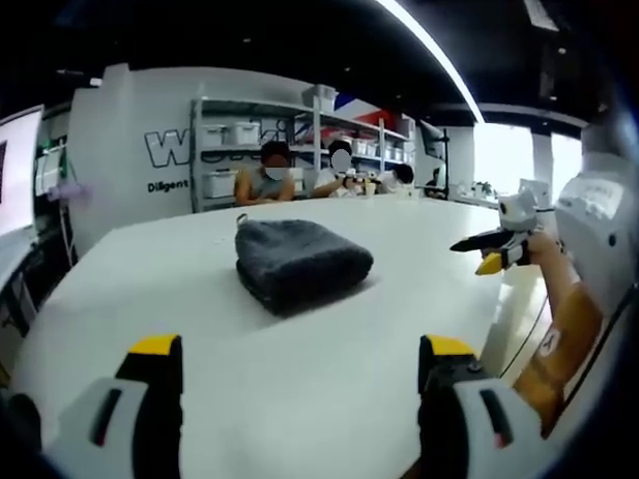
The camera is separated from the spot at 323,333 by 23 centimeters.
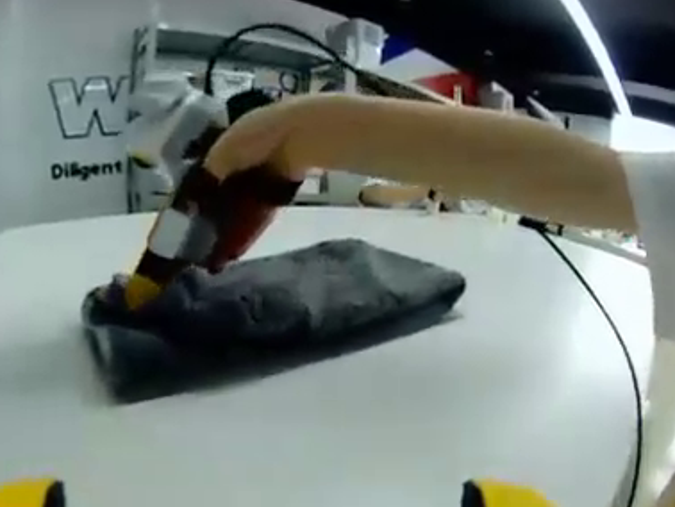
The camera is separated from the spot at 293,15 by 298 centimeters.
